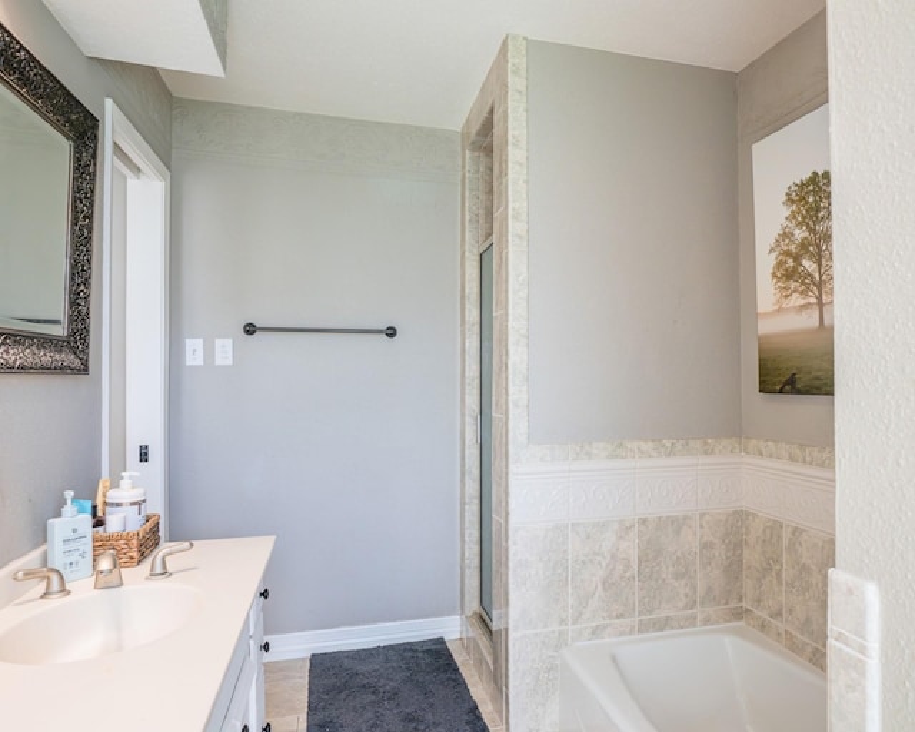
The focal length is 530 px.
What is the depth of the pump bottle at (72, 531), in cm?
126.1
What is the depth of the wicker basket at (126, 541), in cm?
135.4
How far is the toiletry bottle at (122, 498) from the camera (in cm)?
140.1
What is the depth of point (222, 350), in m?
2.31
